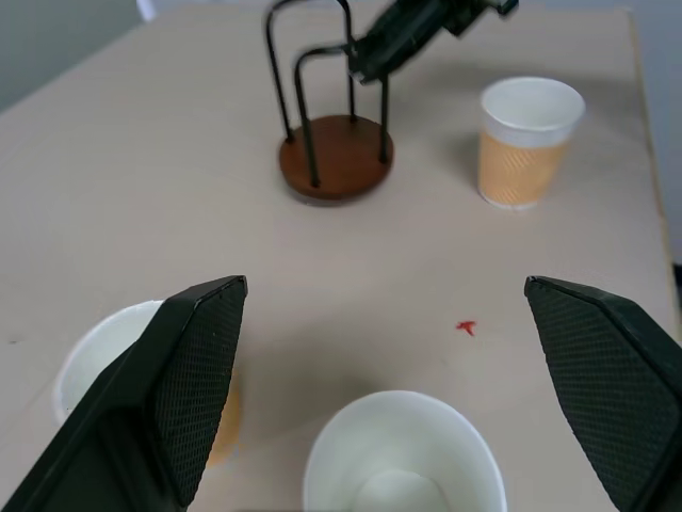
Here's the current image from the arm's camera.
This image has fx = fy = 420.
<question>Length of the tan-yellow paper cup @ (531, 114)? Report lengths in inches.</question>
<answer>3.9 in</answer>
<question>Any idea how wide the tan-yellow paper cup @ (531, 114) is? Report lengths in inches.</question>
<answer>2.3 in</answer>
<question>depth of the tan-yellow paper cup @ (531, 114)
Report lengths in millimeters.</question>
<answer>320 mm</answer>
